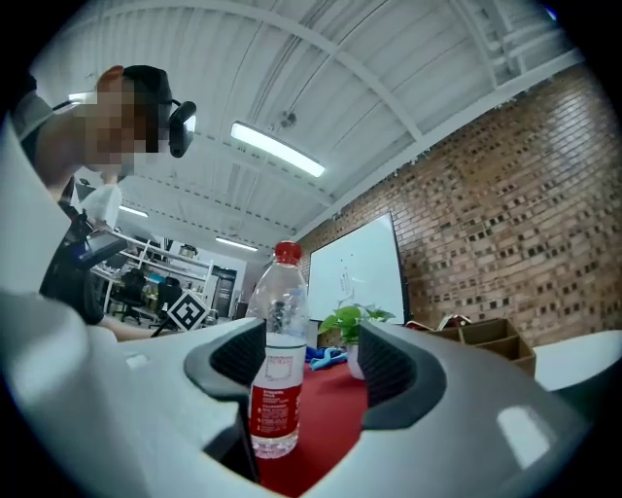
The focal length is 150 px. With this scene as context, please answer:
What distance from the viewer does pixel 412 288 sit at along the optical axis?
1.083 m

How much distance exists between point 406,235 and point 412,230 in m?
0.079

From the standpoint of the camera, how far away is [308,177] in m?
2.323

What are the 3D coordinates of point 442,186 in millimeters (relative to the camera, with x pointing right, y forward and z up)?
(1226, 1052, 582)

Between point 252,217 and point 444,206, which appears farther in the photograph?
point 252,217

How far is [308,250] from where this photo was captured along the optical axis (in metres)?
2.802

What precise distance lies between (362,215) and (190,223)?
472.4 centimetres

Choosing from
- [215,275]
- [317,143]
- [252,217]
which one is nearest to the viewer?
[317,143]

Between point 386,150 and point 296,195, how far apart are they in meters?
1.715

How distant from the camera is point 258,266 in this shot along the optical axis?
4.899 meters

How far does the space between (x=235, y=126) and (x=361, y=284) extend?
2021 mm

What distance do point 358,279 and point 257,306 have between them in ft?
4.080

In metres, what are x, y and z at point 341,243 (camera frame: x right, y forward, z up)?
(0.323, 1.604, 0.048)

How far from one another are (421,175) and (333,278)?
4.837 ft

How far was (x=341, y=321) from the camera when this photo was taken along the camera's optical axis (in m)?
0.323

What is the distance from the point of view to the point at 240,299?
168.37 inches

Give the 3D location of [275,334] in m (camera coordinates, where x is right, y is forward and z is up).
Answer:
(-0.031, 0.112, -0.073)

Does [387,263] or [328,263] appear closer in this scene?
[387,263]

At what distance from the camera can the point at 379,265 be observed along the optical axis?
3.673ft

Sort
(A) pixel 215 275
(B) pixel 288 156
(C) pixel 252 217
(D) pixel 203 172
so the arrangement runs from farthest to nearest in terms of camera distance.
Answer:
(A) pixel 215 275
(C) pixel 252 217
(D) pixel 203 172
(B) pixel 288 156

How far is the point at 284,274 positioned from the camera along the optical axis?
0.478ft

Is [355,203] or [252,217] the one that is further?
[252,217]

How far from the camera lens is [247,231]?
387.9cm
